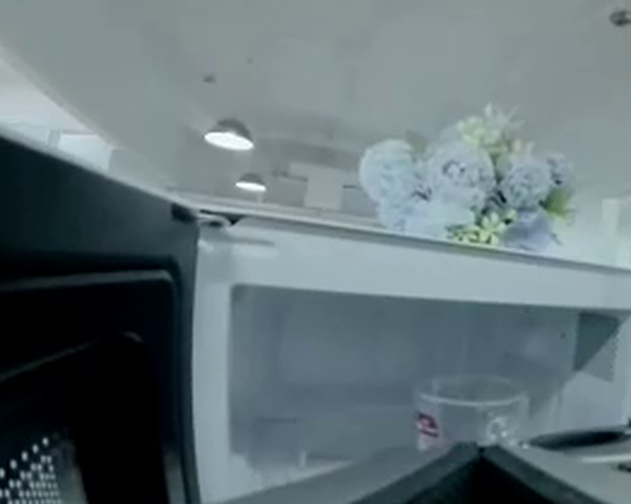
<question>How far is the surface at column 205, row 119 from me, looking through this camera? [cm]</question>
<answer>593.5</answer>
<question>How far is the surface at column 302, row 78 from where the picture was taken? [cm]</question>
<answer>474.7</answer>
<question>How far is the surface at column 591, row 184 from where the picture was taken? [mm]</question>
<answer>3417</answer>
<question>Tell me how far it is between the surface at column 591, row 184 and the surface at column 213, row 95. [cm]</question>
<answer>530.5</answer>
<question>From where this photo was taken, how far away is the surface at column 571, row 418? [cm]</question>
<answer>24.5</answer>
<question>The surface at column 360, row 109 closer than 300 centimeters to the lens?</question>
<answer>No</answer>
